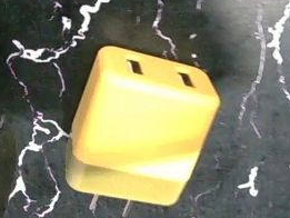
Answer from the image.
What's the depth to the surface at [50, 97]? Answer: 17.2 cm
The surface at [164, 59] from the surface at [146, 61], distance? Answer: 0.9 cm
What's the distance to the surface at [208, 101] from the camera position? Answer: 15.2 cm
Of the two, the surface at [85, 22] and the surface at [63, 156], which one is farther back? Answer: The surface at [63, 156]
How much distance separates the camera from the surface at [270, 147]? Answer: 19.8 cm
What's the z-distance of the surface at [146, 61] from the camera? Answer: 16.0 cm
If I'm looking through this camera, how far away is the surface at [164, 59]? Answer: 16.6 cm
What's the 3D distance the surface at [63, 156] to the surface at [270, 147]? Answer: 8.4 cm
